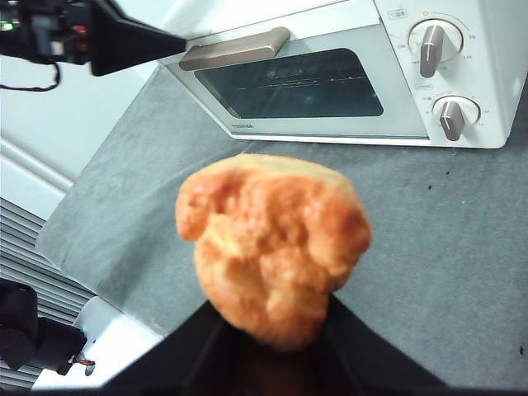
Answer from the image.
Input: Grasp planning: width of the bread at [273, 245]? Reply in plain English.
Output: Around 4.4 cm across.
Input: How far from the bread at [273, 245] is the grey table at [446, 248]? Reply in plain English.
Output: I get 30.4 cm.
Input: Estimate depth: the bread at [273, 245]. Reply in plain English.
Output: Depth: 8.1 cm.
